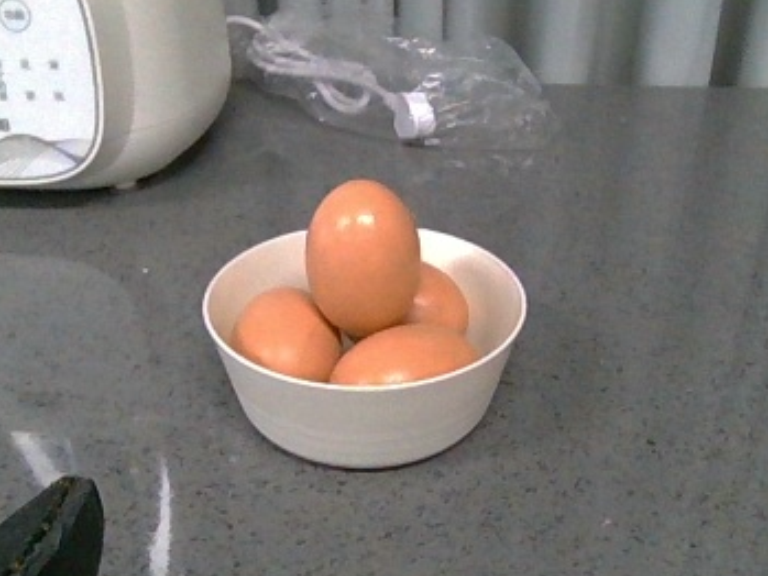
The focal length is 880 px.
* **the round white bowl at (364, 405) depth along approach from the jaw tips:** 15.2 cm
